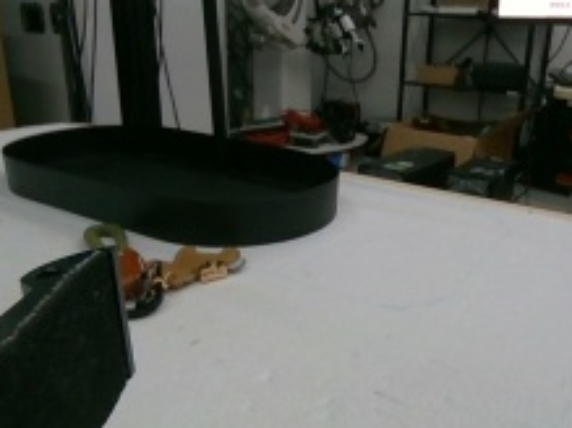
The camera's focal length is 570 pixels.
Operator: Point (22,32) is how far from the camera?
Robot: About 2.14 m from the camera.
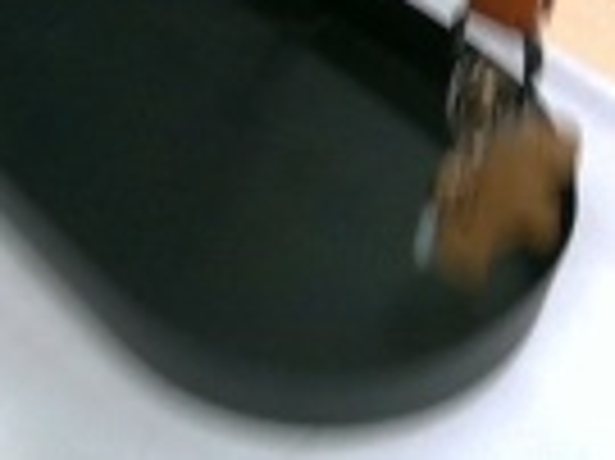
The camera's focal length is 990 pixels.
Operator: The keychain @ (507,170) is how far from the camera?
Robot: About 0.27 m from the camera.
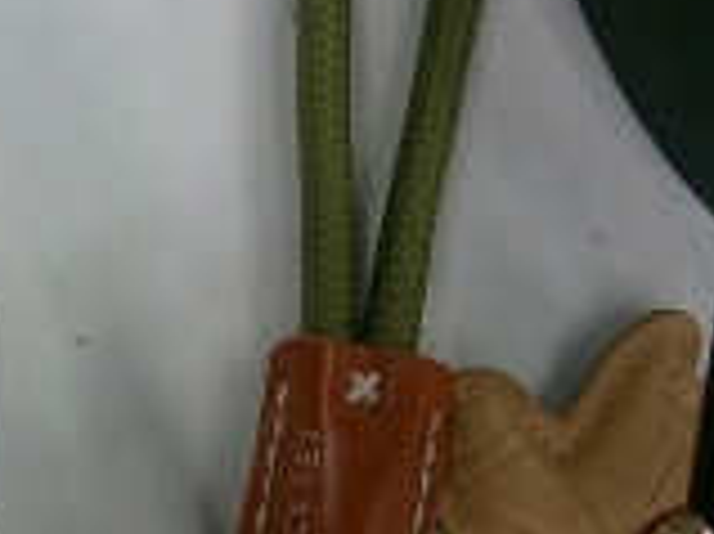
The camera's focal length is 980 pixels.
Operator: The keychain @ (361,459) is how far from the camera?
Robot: About 0.11 m from the camera.
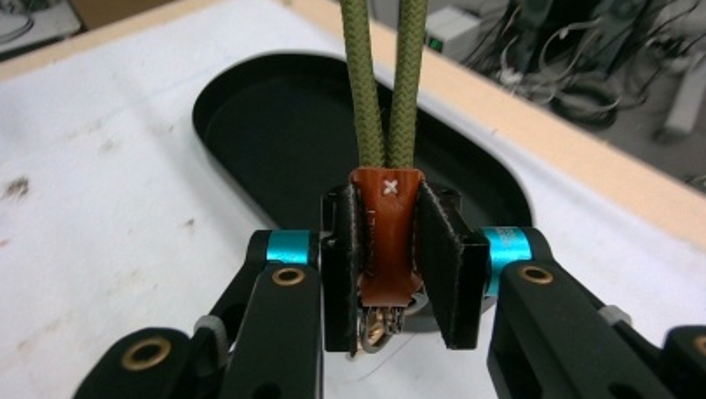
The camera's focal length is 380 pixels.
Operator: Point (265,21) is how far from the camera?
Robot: About 0.46 m from the camera.
